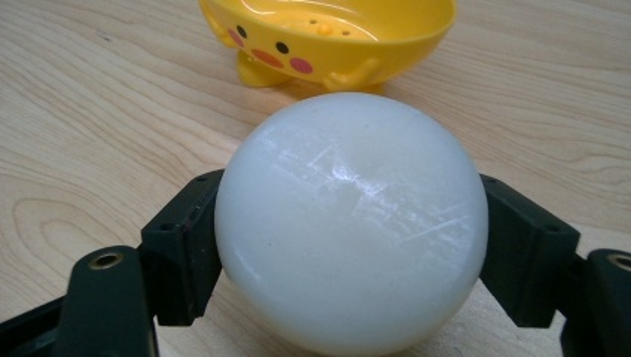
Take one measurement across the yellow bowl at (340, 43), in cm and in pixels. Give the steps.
Actual span ≈ 9.4 cm
Edges: (226, 45), (436, 45)
Span in the image = 436 − 226 = 210 px
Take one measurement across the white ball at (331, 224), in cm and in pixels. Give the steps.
Actual span ≈ 6.2 cm
Edges: (216, 224), (487, 224)
Span in the image = 487 − 216 = 271 px
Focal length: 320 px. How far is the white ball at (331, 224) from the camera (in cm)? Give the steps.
Distance from the camera = focal length × actual span / span in the image = 320 × 6.2 / 271 = 7.3 cm
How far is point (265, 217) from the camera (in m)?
0.070
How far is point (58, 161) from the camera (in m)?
0.166
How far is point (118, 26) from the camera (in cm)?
22.5
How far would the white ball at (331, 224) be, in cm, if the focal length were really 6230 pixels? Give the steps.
Distance from the camera = focal length × actual span / span in the image = 6230 × 6.2 / 271 = 142.5 cm
